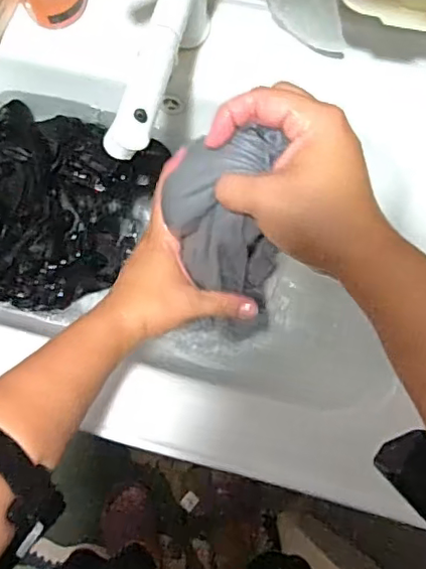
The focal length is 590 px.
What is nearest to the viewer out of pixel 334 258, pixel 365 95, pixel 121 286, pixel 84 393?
pixel 334 258

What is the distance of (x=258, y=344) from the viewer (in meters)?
0.636

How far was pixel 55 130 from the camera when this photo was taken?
2.092 feet

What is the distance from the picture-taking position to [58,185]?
2.094 feet

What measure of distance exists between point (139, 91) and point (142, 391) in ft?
0.863

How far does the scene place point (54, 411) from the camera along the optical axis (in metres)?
0.375

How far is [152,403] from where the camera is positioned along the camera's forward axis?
21.25 inches

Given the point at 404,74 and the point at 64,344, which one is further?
the point at 404,74

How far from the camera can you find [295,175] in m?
0.303

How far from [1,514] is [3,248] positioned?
346mm

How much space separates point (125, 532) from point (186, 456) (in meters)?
0.082

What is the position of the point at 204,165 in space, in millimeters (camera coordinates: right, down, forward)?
(-5, -72, 355)

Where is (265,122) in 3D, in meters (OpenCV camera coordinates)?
(0.028, -0.089, 0.321)

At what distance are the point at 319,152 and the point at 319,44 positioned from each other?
34.5cm

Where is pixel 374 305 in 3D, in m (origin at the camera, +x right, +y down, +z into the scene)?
(0.081, 0.010, 0.306)

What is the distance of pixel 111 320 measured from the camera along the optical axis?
0.421 meters

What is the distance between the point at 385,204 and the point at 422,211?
0.118 feet

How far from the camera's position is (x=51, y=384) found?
384 mm

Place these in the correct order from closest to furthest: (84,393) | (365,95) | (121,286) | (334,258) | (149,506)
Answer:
(334,258) → (84,393) → (121,286) → (149,506) → (365,95)

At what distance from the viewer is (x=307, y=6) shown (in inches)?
22.11

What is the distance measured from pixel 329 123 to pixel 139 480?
14.22 inches

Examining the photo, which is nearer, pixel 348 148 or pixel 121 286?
pixel 348 148

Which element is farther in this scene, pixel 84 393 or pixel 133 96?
pixel 133 96
